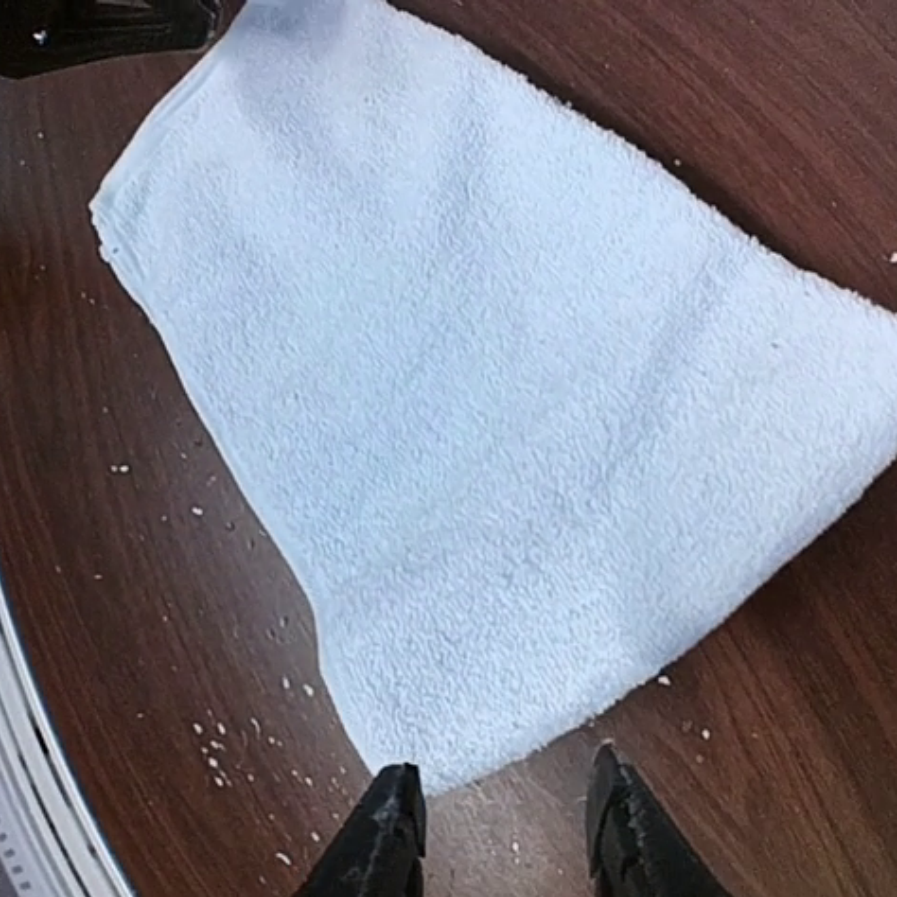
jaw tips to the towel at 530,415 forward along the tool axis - 4.1 inches.
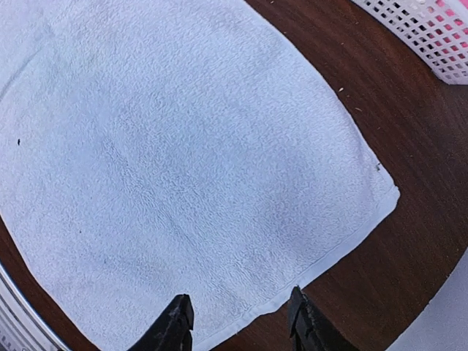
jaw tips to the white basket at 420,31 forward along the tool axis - 5.5 inches.
